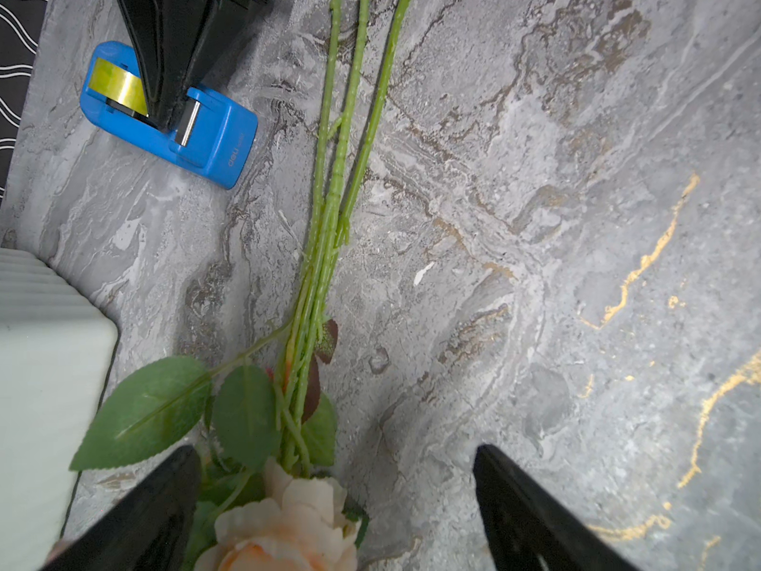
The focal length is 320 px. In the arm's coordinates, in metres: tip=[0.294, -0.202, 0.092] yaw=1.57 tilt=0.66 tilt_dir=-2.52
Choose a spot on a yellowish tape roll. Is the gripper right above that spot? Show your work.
Yellowish tape roll: pixel (113, 82)
Going straight down, the gripper lands at: (405, 379)
Error right in the picture ≈ -0.150 m
Error up in the picture ≈ 0.154 m
Picture right, in the arm's axes = (cos(yaw), sin(yaw)) = (cos(1.57), sin(1.57)) = (0.001, 1.000)
Picture up, in the arm's axes = (-sin(yaw), cos(yaw)) = (-1.000, 0.001)
Move = error right × picture right + error up × picture up = -0.150 × (0.001, 1.000) + 0.154 × (-1.000, 0.001) = (-0.154, -0.150) m
Target = tip + move = (0.294, -0.202) + (-0.154, -0.150) = (0.140, -0.352) m
Distance to move = √((-0.154)² + (-0.150)²) = 0.215 m
Lined up (within 0.02 m)? 0.215 ≥ 0.02, so no
